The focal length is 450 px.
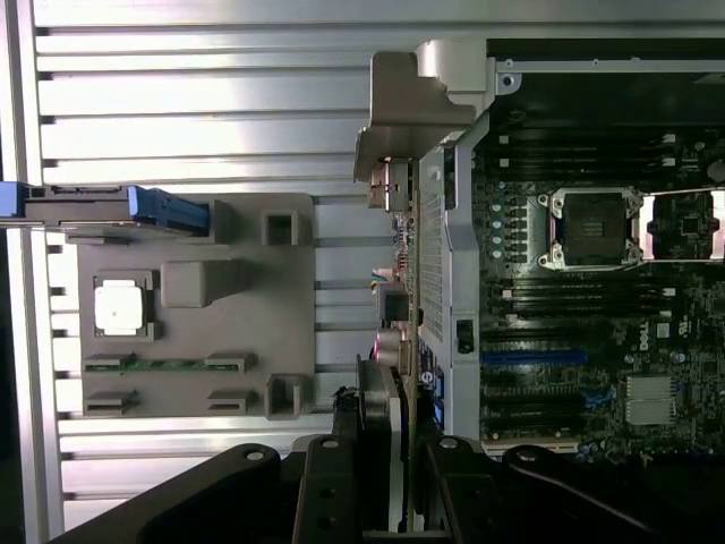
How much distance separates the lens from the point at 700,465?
16.20 inches

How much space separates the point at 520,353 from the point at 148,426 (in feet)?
1.173

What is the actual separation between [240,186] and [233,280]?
0.101 m

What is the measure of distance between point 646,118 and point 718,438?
1.004 feet

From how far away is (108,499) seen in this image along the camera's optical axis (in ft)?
1.406

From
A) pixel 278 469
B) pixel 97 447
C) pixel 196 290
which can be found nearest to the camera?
pixel 278 469

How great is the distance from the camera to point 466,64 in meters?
0.248

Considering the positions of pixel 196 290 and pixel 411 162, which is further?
pixel 196 290

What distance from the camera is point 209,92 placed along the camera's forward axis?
1.350 ft

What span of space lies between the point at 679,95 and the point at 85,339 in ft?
1.720

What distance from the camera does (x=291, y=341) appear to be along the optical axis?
418 mm

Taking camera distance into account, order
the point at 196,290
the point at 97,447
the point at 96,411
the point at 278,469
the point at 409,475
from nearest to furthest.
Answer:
1. the point at 278,469
2. the point at 409,475
3. the point at 196,290
4. the point at 96,411
5. the point at 97,447

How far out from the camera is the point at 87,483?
16.85 inches

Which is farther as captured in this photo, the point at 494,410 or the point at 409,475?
the point at 494,410

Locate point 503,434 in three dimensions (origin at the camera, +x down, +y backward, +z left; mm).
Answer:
(146, -411, -132)

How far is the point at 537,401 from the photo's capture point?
1.351 feet

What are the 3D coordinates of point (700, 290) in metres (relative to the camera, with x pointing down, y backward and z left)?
(0.013, -0.409, -0.314)

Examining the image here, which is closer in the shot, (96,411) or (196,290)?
(196,290)

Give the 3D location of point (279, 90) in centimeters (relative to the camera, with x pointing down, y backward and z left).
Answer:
(-17.3, -41.2, 7.6)

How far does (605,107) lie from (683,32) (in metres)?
0.172

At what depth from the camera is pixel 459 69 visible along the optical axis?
0.815 ft

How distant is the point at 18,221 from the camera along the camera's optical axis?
26.3cm

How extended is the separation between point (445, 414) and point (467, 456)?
6.97 inches
